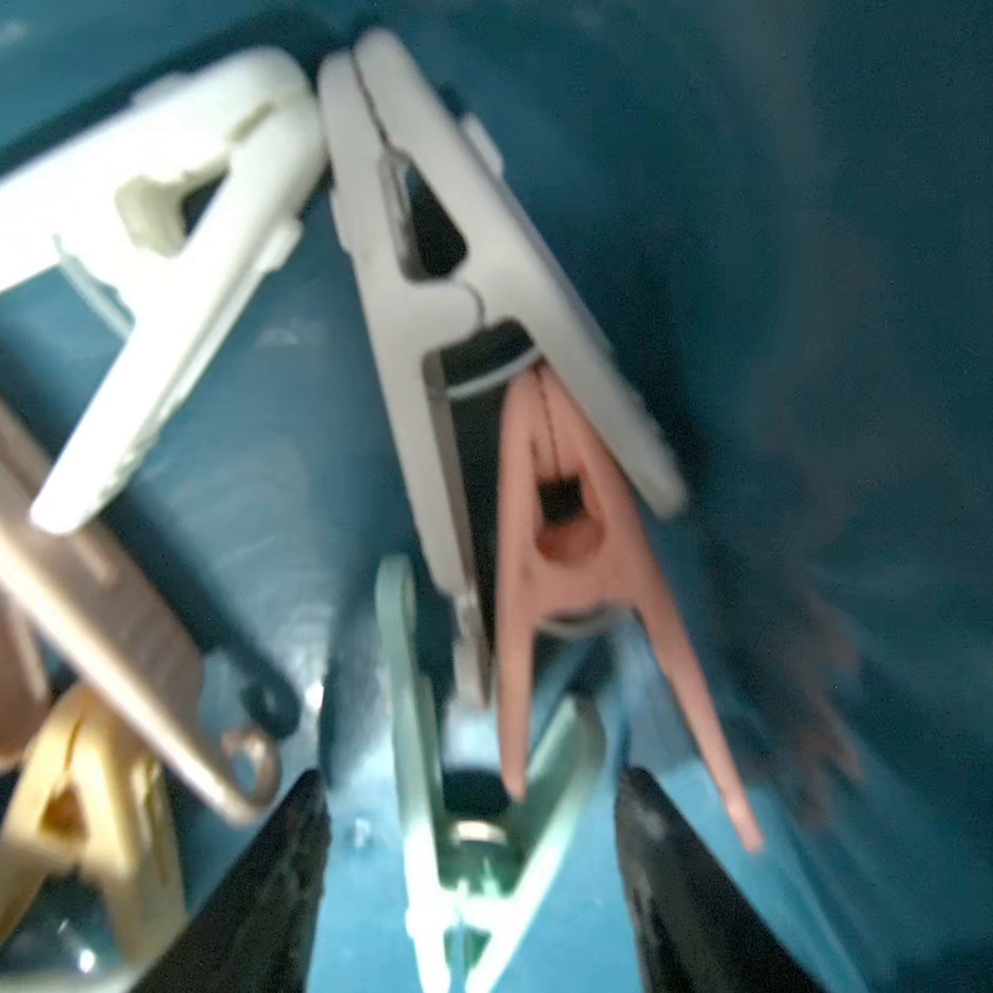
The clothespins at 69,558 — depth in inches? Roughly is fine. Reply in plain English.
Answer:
It's about 3 in away.
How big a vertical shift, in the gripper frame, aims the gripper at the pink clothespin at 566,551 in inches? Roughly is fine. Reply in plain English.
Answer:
Just 2 in up.
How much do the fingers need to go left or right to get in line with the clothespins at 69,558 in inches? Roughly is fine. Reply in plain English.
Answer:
Maybe 2 in left.
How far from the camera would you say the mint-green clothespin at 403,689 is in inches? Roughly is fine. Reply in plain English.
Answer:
3 in.
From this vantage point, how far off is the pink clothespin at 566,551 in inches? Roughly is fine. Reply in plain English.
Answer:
3 in.
